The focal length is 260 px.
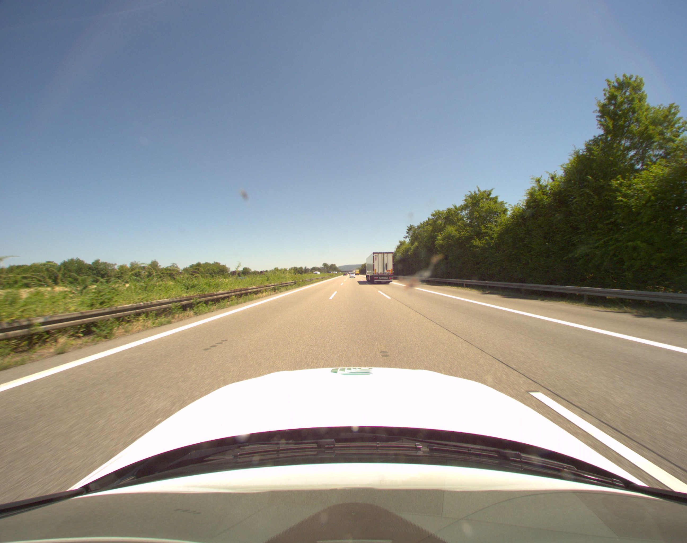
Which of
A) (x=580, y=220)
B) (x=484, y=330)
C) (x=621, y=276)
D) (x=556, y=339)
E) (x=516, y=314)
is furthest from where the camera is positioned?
(x=580, y=220)

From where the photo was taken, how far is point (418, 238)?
172ft

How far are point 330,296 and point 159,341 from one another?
10887 mm

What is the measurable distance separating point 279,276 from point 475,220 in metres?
20.4

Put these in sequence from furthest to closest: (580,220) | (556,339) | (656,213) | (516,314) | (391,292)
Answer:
1. (391,292)
2. (580,220)
3. (656,213)
4. (516,314)
5. (556,339)

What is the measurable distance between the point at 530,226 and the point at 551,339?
1492cm

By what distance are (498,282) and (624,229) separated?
6.90 metres

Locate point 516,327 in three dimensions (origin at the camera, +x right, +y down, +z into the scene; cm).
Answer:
(446, 151, 682)

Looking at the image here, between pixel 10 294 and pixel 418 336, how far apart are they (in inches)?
346

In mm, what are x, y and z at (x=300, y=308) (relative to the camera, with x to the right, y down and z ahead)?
(-2029, 1642, 11024)

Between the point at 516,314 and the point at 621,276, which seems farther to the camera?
the point at 621,276

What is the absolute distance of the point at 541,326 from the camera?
271 inches

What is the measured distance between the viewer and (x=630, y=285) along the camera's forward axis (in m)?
11.4

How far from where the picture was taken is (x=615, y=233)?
488 inches

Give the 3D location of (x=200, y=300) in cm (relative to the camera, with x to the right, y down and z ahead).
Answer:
(-589, 119, 1023)

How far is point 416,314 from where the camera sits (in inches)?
364

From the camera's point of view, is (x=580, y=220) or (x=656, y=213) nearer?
(x=656, y=213)

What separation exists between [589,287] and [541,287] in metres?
2.09

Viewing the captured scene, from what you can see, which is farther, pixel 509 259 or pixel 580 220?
pixel 509 259

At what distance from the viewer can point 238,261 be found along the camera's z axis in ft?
55.5

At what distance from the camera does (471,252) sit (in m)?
26.1

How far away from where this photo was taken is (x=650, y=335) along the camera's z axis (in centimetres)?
573

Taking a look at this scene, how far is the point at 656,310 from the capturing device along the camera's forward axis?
30.9 feet
